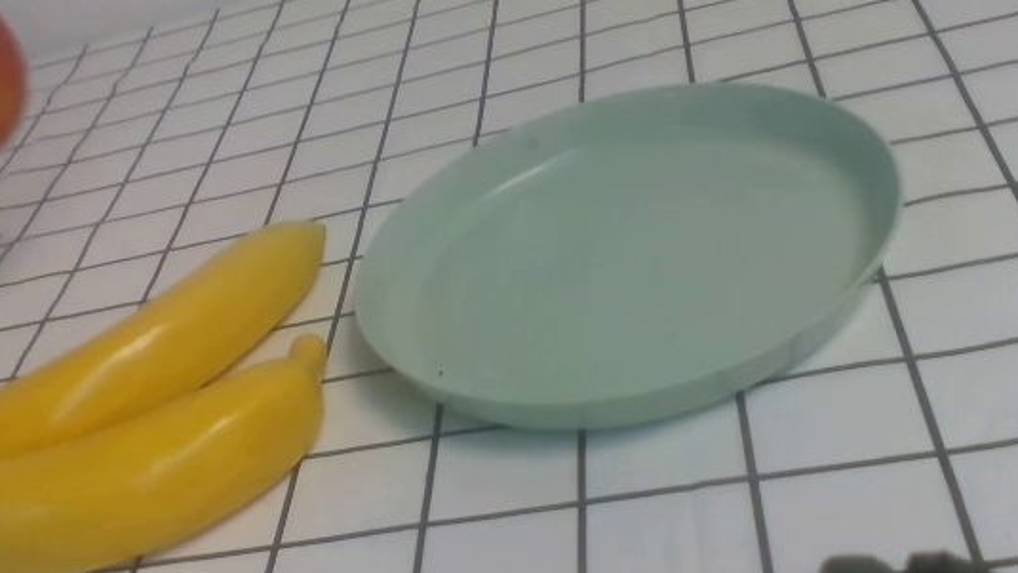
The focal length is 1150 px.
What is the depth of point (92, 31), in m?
0.76
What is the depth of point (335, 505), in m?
0.36
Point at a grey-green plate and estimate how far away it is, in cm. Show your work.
Location: (632, 256)
Opposite edges: (363, 332), (899, 185)
Size in the image = sqrt((899 - 363)**2 + (332 - 185)**2) = 556 px
Actual size ~ 18.2 cm
Depth = focal length * actual size / size in the image = 1150 * 18.2 / 556 = 37.6 cm
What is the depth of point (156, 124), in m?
0.63
